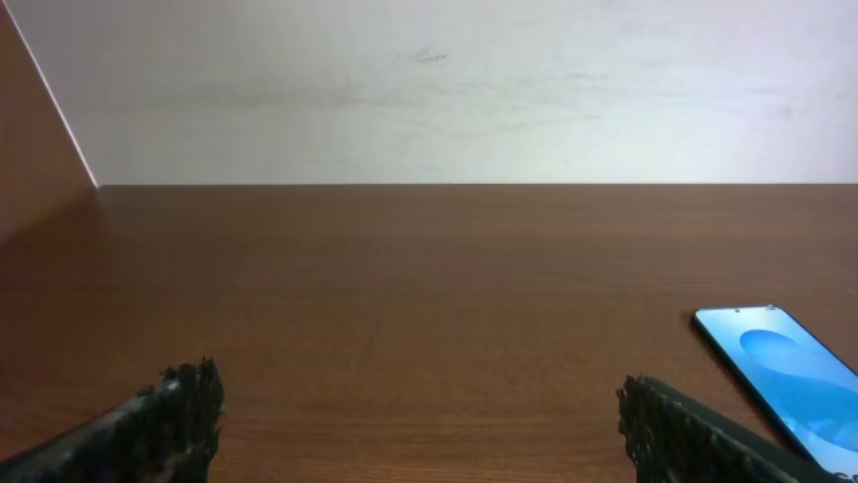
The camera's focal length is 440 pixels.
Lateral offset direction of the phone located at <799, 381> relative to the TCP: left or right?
The answer is right.
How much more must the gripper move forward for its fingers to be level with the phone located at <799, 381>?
The phone located at <799, 381> is 15.3 centimetres ahead.
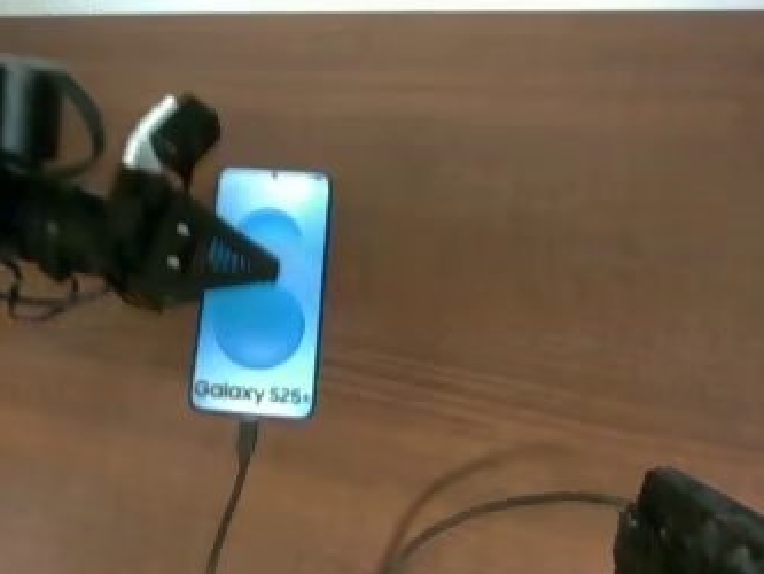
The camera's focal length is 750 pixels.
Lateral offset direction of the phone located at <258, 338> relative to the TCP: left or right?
The answer is left.
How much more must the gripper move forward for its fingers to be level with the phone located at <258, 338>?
The phone located at <258, 338> is 32.2 centimetres ahead.
